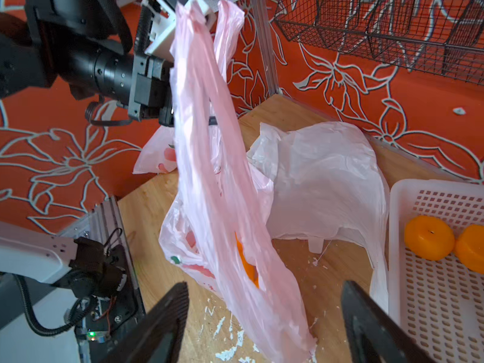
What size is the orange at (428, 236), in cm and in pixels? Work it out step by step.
Physical span ≈ 7.4 cm
Edge pixels: (416, 254), (441, 220)
Span in pixels = √((441 - 416)² + (254 - 220)²) = 42 px
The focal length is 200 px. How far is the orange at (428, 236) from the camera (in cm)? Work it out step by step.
Depth = focal length × physical span / span in pixels = 200 × 7.4 / 42 = 35.2 cm
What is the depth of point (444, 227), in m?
0.368
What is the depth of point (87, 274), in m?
0.409
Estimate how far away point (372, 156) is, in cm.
51.0
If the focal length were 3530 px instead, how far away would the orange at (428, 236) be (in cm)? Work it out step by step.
Depth = focal length × physical span / span in pixels = 3530 × 7.4 / 42 = 622.0 cm
